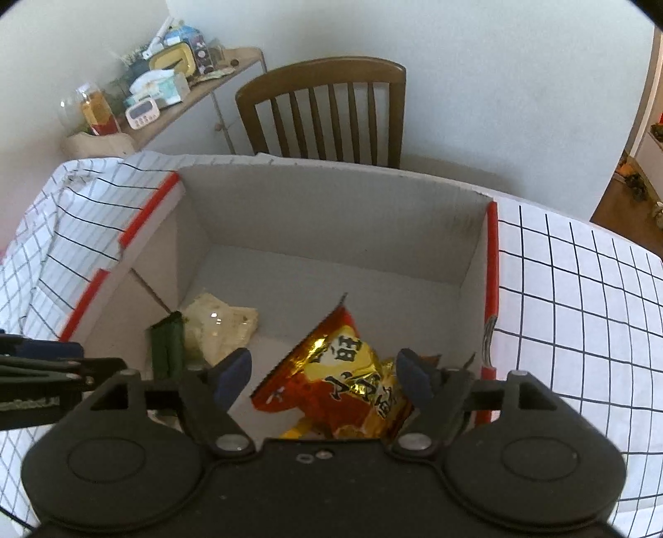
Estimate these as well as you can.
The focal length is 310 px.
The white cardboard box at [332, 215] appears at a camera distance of 25 centimetres.
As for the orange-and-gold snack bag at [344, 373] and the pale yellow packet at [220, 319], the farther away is the pale yellow packet.
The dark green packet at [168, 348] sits 23 centimetres from the camera.
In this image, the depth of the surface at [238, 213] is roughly 29 centimetres.
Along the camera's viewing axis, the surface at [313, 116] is 79 centimetres out.
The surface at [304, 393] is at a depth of 18 centimetres.
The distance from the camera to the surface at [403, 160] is 104 centimetres.
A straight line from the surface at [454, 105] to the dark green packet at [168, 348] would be 99 centimetres long.
